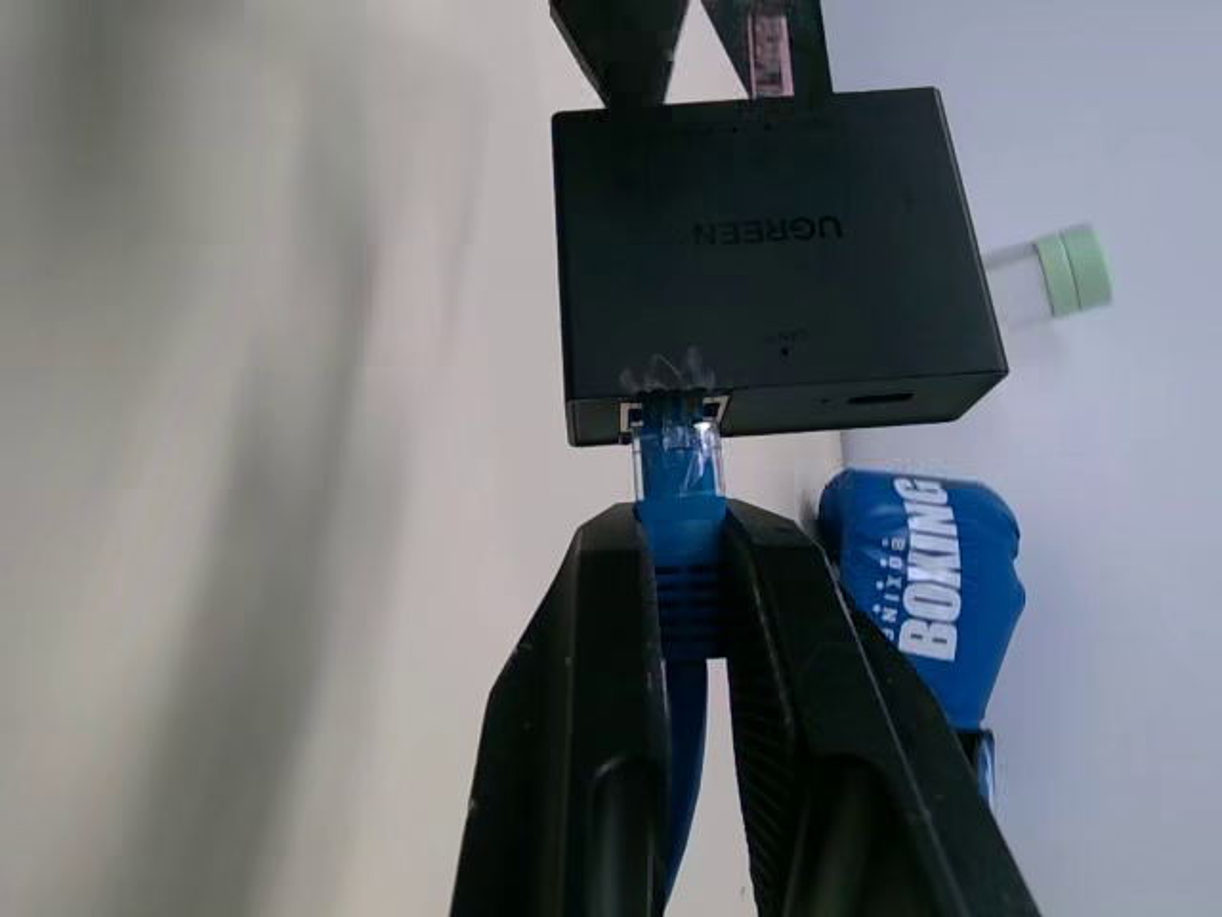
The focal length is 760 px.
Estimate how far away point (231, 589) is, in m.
0.15
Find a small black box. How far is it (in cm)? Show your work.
Pixel: (770, 253)
Endpoints: (560, 279), (977, 252)
Span in the image = sqrt((977 - 560)^2 + (279 - 252)^2) = 418 px
Physical span: about 5.9 cm
Distance from the camera = focal length * physical span / span in the image = 760 * 5.9 / 418 = 10.7 cm
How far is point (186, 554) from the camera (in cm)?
14.7
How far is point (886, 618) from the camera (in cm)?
61.5
